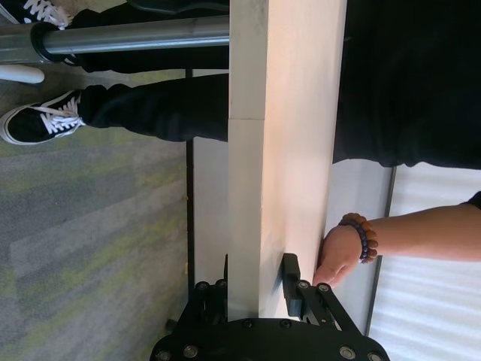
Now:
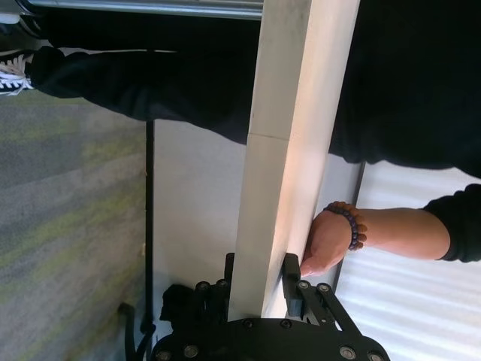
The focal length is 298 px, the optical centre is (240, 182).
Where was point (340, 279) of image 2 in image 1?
[378, 293]
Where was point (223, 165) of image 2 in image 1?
hidden
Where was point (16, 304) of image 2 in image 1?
[86, 317]
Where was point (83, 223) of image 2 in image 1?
[136, 245]
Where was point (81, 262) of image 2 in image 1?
[135, 281]
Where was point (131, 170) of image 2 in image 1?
[175, 195]
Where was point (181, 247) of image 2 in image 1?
[221, 266]
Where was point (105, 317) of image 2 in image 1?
[155, 332]
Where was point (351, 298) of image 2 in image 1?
[389, 312]
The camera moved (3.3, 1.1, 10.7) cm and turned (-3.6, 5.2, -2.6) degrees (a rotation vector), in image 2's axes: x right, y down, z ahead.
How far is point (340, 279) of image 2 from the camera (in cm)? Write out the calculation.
In image 1: (378, 293)
Lens distortion: small
Corrected for the turn = (378, 293) rotated by (3.6, -5.2, 2.6) degrees = (340, 274)
Disparity in y = 274 − 279 = -5 px, too small to triangulate
Depth by eye ≈ 137.8 cm
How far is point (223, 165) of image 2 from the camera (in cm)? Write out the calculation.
In image 1: hidden, so can't triangulate
Depth by eye ≈ 135.6 cm
